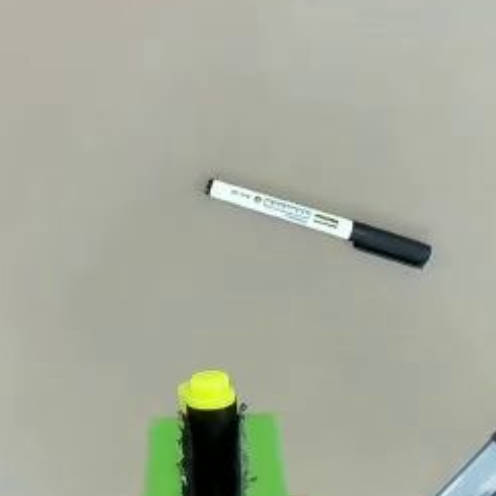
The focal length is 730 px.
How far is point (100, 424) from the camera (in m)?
0.476
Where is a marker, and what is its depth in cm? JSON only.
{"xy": [365, 237], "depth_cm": 42.3}
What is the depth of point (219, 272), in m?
0.443
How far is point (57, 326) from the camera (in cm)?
45.9
